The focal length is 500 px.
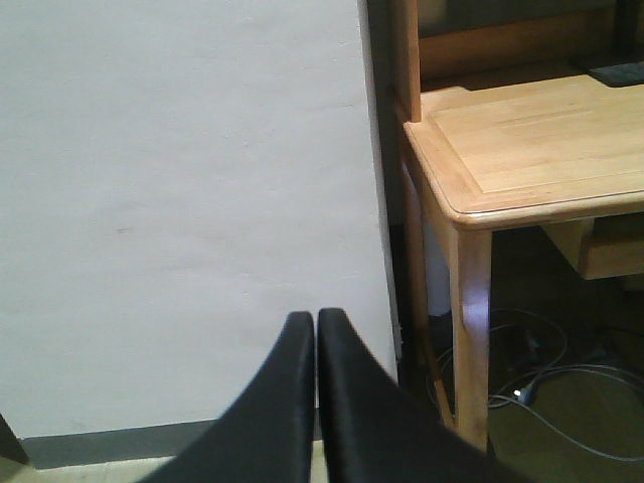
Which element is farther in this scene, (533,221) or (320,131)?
(320,131)

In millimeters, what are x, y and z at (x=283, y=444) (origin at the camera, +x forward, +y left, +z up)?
(66, 4, -30)

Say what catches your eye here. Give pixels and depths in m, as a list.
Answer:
- pale wall [181, 201]: 0.857 m

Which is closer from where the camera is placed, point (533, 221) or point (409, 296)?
point (533, 221)

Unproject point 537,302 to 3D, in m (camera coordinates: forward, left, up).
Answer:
(1.450, -0.656, -0.236)

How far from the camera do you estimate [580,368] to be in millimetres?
1243

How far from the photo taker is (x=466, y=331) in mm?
647

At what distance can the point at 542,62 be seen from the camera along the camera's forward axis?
3.078 feet

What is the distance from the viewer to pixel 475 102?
820 mm

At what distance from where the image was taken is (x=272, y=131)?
0.791 m

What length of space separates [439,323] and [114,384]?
0.802 metres

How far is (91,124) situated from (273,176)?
29.5 centimetres

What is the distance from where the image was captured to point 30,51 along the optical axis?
728 mm

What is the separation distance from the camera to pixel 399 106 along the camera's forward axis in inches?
33.51

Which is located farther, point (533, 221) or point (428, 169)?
point (428, 169)

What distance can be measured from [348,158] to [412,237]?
37.8cm

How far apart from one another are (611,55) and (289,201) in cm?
62.2

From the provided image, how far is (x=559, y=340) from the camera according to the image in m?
1.324
